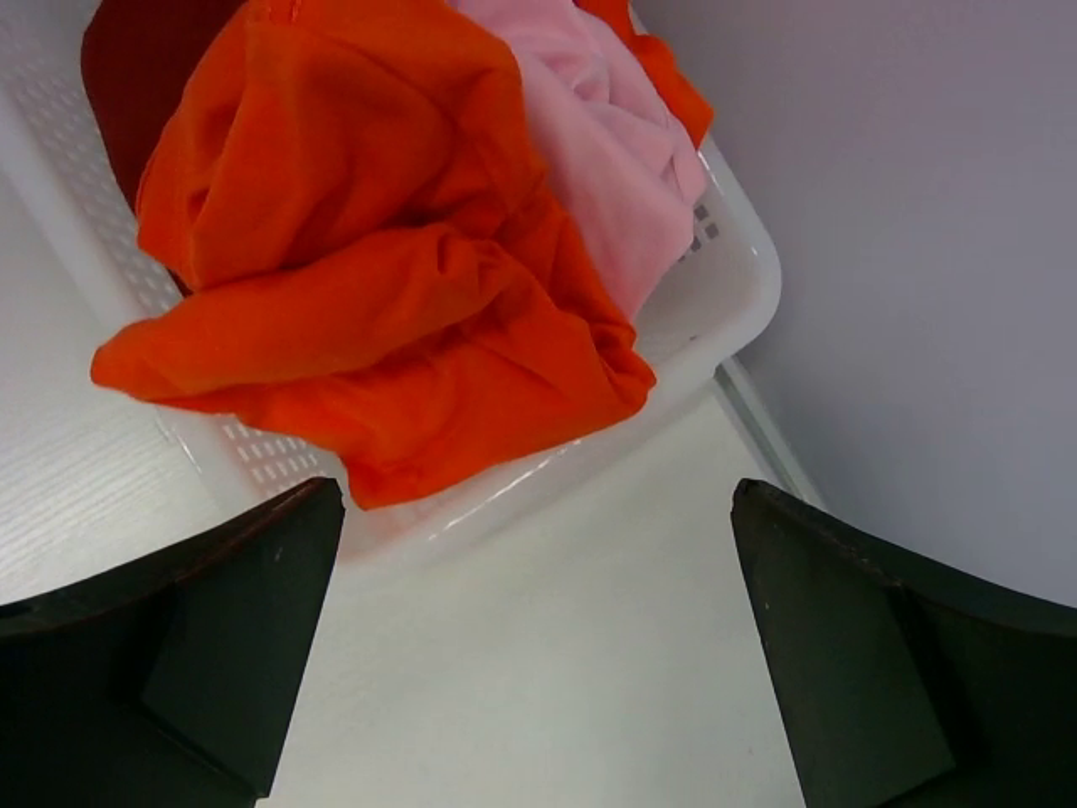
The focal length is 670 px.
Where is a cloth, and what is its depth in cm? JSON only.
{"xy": [397, 307], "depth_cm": 19.8}
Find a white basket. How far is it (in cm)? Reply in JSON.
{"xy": [716, 302], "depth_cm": 31.4}
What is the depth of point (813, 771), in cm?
10.4
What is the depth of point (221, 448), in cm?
24.9
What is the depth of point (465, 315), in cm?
20.9
